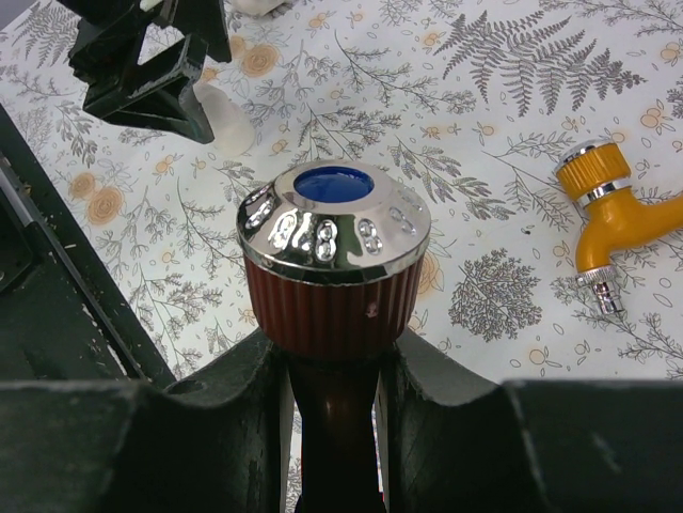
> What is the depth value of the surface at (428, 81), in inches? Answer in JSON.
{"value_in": 13.7}
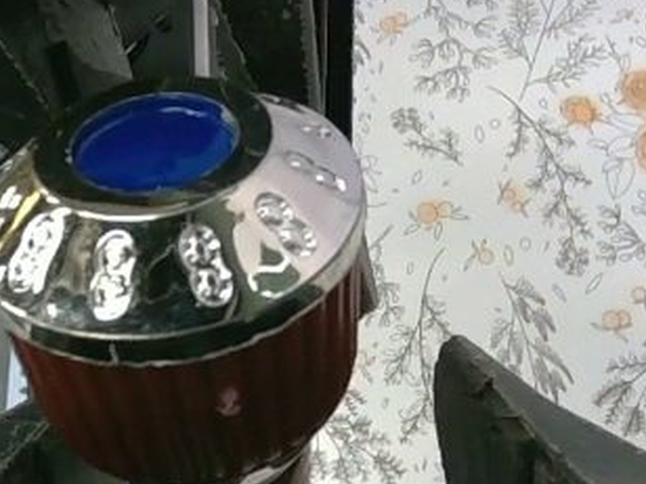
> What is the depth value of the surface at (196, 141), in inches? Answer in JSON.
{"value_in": 3.6}
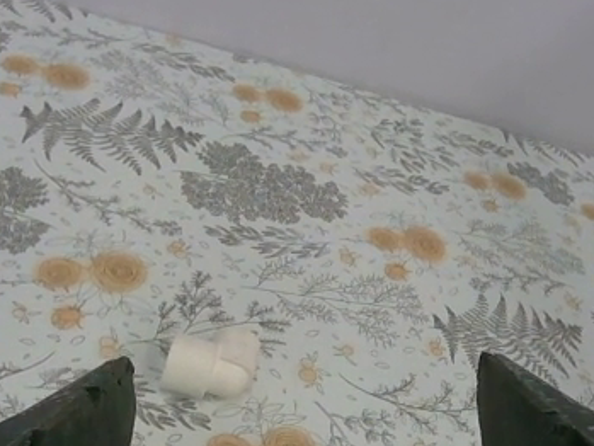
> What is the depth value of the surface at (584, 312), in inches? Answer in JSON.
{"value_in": 24.2}
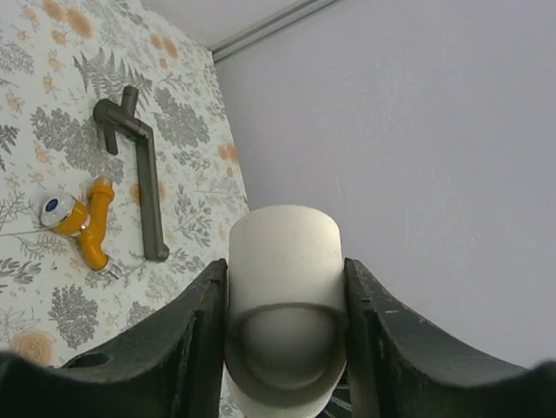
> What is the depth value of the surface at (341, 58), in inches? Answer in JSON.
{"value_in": 35.5}
